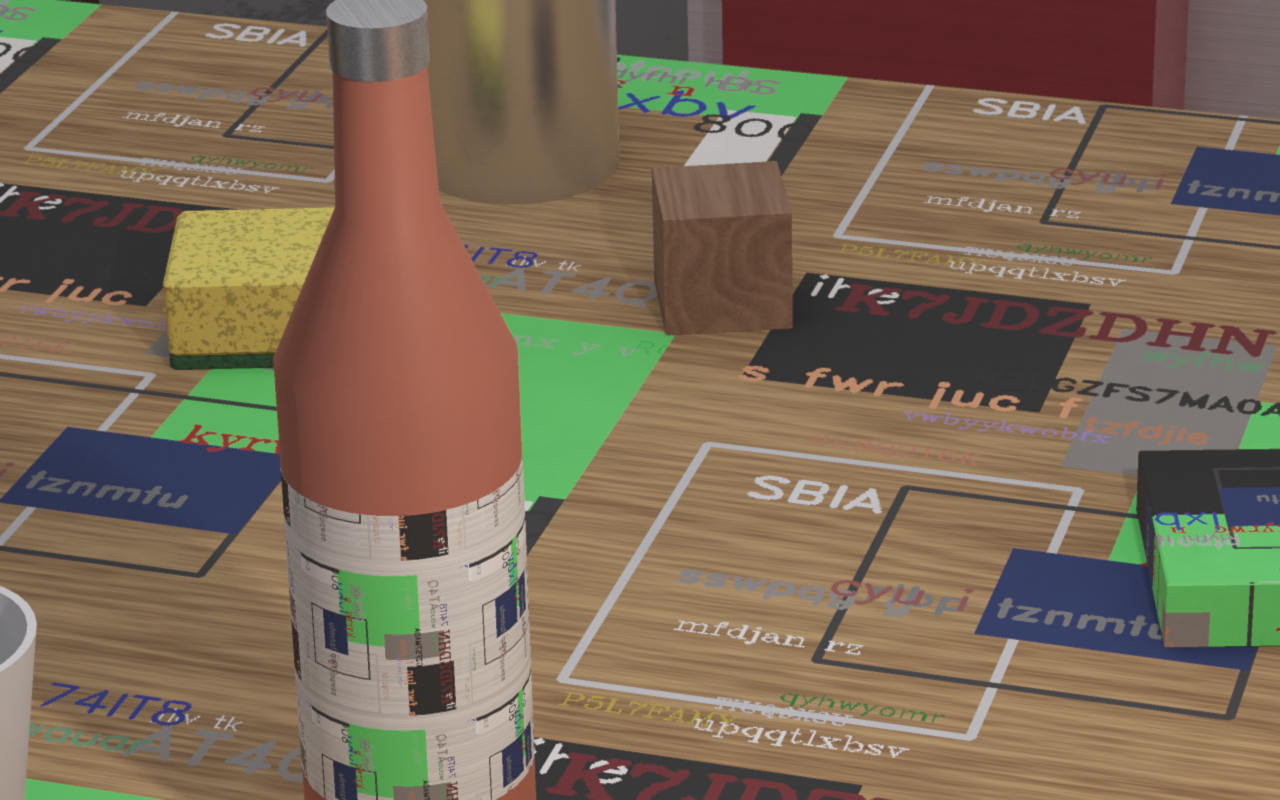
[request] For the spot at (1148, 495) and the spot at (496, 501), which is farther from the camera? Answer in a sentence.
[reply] When the spot at (1148, 495) and the spot at (496, 501) are compared by camera distance, the farther is the spot at (1148, 495).
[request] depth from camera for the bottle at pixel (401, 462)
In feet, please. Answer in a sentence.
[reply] From the viewpoint of this photo, the bottle at pixel (401, 462) is 4.0 ft away.
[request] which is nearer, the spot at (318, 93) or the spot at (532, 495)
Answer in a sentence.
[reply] Of the spot at (318, 93) and the spot at (532, 495), the camera is closer to the spot at (532, 495).
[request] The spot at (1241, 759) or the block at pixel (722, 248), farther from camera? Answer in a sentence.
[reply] Between the block at pixel (722, 248) and the spot at (1241, 759), the one that lies farther from the camera is the block at pixel (722, 248).
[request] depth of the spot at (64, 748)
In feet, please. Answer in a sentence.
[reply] Relative to the camera, the spot at (64, 748) sits at a depth of 4.6 ft.
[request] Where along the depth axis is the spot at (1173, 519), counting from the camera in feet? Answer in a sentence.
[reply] In camera coordinates, the spot at (1173, 519) has a depth of 4.8 ft.
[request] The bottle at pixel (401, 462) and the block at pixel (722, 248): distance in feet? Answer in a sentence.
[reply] In the real scene, the bottle at pixel (401, 462) and the block at pixel (722, 248) are separated by 1.5 ft, point to point.
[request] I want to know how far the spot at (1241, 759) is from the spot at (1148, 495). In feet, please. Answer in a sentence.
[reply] The straight-line distance between the spot at (1241, 759) and the spot at (1148, 495) is 0.5 ft.
